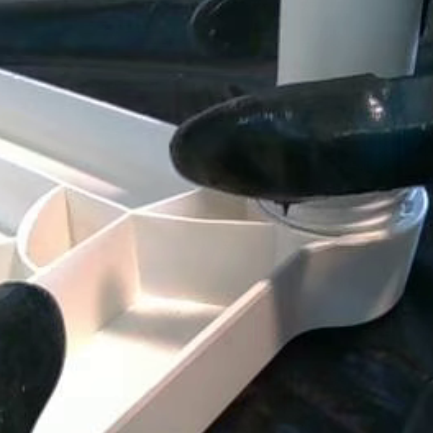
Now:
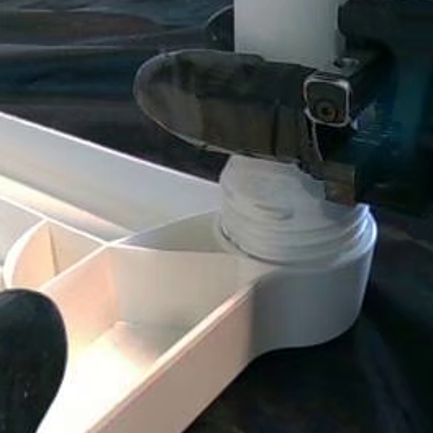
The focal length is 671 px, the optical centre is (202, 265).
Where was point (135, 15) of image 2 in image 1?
out of view
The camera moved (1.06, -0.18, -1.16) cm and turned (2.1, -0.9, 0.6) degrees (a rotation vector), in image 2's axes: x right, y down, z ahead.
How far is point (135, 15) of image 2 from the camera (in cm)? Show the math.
Same point in image 1: out of view, so can't triangulate
Depth ≈ 50.9 cm
